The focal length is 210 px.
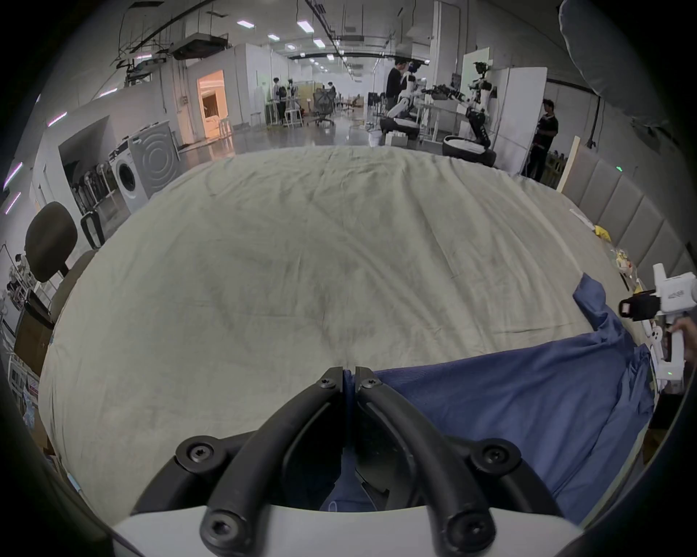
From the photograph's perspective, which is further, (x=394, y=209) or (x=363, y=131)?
(x=363, y=131)

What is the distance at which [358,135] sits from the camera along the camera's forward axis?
3.314 m

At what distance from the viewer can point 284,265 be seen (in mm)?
262

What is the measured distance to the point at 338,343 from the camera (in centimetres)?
19.5

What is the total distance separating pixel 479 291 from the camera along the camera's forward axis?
240mm

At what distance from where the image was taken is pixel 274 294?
23.1 centimetres

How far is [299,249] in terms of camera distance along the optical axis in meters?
0.282

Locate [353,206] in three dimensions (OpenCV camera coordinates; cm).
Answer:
(0.8, -13.5, 36.5)

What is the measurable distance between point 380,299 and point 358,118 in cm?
600.3

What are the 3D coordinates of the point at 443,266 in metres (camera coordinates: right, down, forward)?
(0.131, -0.018, 0.267)

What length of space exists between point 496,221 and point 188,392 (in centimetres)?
58.9

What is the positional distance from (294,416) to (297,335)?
0.450 feet

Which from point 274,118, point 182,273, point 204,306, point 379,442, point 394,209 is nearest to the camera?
point 379,442

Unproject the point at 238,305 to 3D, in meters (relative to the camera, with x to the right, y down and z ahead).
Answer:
(-0.128, 0.031, 0.218)

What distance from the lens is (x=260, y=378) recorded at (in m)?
0.167

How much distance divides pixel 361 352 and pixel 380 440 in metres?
0.122

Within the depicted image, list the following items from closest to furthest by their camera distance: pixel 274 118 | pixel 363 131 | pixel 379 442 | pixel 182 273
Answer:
pixel 379 442, pixel 182 273, pixel 363 131, pixel 274 118

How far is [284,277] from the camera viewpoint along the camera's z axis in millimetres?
249

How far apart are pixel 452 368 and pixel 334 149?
2.515 feet

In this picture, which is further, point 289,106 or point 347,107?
point 347,107

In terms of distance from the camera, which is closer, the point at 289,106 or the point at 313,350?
the point at 313,350

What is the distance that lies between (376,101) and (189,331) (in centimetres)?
665.8

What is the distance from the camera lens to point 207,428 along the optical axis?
0.419 ft
